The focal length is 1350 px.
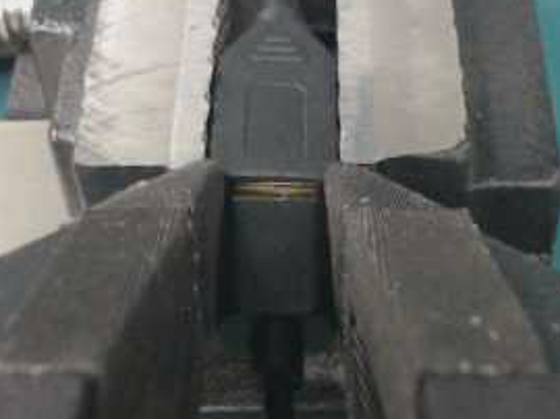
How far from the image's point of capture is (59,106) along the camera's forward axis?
0.206 meters

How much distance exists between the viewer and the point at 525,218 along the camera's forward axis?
0.642 feet

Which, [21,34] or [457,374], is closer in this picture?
[457,374]

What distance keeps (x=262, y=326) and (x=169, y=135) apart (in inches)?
1.18

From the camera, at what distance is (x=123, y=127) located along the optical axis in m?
0.192

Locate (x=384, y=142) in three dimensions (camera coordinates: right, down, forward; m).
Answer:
(0.015, -0.009, 0.187)

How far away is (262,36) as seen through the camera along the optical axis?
0.680 feet

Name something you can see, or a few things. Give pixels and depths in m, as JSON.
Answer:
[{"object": "fixed female connector", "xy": [272, 92], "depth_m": 0.198}]

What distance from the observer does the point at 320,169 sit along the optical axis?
18.6 cm

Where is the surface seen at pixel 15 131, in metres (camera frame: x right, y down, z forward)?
(-0.046, -0.014, 0.235)

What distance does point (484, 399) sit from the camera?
0.089 metres

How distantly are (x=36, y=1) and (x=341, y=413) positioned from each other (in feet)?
0.279

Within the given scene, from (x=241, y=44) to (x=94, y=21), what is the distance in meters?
0.026

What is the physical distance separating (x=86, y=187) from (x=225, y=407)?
51 mm

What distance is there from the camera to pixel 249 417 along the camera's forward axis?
223 mm

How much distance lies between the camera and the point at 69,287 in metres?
0.109
